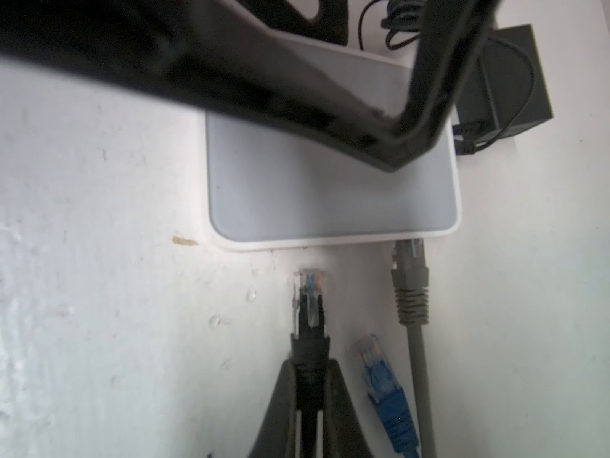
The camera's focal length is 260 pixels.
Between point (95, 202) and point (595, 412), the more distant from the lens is point (595, 412).
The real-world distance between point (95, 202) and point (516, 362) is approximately 9 inches.
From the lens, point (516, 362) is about 6 inches away.
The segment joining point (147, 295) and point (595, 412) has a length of 11 inches.
